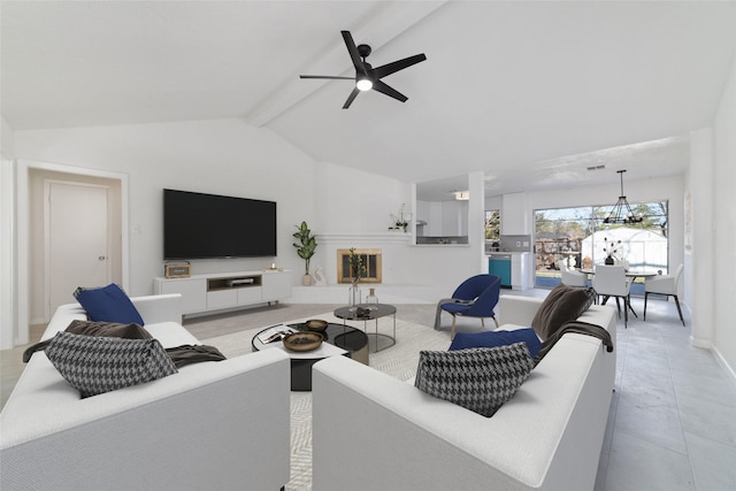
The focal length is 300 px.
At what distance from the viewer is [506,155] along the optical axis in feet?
14.7

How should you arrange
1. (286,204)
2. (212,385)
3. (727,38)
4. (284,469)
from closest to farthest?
(212,385) < (284,469) < (727,38) < (286,204)

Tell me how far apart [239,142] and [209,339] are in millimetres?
3152

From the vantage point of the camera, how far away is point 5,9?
5.79ft

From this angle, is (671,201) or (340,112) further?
(671,201)

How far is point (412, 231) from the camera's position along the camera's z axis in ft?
20.1

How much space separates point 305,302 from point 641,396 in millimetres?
4519

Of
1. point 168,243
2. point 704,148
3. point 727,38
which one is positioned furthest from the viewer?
point 168,243

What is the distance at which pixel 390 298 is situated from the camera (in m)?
5.59

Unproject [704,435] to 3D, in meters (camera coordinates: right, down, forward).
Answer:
(1.96, 1.10, 1.77)

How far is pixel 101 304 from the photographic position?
2096 millimetres

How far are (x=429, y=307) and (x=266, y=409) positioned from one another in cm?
417

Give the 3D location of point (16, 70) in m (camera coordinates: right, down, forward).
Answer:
(-2.64, -1.31, 2.29)

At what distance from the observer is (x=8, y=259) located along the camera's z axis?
10.2 ft

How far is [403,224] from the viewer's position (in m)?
6.11

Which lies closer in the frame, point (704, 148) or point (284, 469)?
point (284, 469)

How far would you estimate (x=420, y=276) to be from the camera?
5.93 m

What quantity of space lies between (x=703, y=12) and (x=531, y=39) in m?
1.05

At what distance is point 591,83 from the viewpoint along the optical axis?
9.42 feet

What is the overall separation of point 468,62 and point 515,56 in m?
0.42

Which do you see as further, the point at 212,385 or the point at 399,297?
the point at 399,297

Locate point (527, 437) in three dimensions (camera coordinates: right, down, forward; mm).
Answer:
(379, 457, 723)

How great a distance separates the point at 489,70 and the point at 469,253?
9.89 ft
